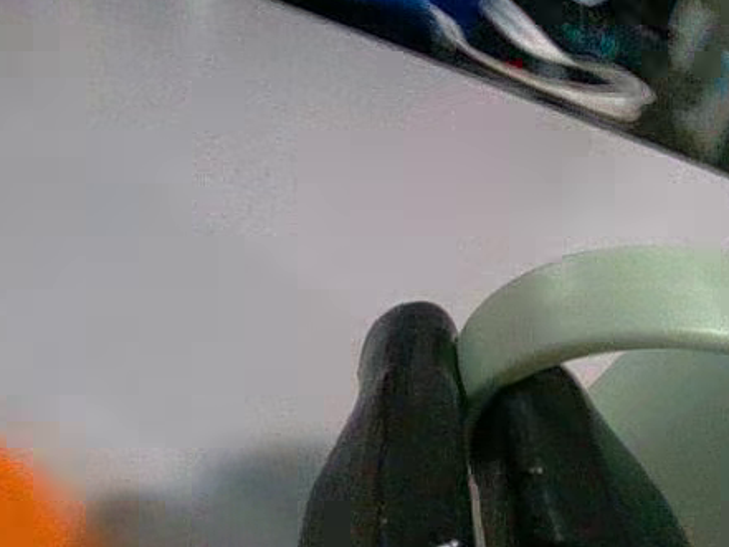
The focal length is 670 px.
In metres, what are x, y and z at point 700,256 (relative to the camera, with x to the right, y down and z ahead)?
(0.038, -0.002, 0.073)

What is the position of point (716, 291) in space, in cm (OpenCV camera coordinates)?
(3.8, 0.2, 7.1)

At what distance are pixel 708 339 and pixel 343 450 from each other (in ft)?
0.133

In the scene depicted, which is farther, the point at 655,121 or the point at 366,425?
the point at 655,121

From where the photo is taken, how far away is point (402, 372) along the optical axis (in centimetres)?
7.3

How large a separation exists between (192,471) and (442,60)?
0.476 m

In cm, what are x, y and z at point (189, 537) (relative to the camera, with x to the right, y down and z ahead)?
(-3.8, 5.8, 14.6)

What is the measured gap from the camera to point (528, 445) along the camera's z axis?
66 millimetres

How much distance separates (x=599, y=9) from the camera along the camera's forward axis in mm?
776

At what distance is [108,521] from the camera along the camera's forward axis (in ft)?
0.472

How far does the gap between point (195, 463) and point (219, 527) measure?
1.8cm

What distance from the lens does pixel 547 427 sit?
6.7 cm

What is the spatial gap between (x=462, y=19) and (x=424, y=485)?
0.580 metres

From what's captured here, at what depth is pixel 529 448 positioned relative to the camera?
6.6 cm

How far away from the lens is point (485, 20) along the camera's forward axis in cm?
59.5

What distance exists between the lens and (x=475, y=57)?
56.3cm

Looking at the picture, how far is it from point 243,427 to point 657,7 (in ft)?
2.795

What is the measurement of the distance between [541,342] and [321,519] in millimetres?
30

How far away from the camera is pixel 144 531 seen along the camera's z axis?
0.144 meters
